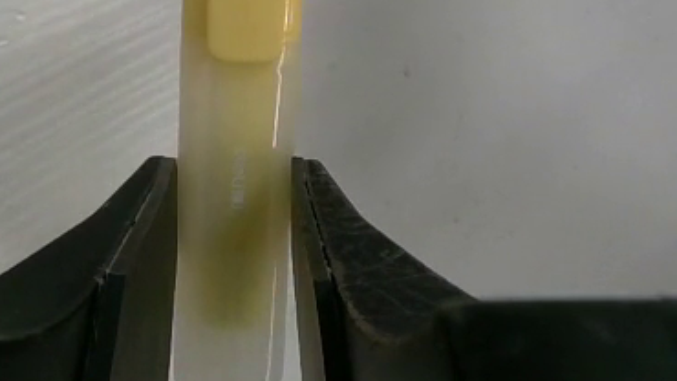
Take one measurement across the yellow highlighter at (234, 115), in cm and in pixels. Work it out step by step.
Physical size ≈ 2.2 cm
Edge pixels: (179, 114), (292, 118)
Size in the image = √((292 − 179)² + (118 − 114)²) = 113 px
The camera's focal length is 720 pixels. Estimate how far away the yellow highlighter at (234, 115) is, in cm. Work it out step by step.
Distance = focal length × physical size / size in the image = 720 × 2.2 / 113 = 14.0 cm
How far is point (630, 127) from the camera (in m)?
0.351
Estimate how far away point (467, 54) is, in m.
0.295
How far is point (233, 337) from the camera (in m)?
0.144
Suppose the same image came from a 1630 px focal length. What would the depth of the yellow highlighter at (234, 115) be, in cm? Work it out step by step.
Distance = focal length × physical size / size in the image = 1630 × 2.2 / 113 = 31.7 cm
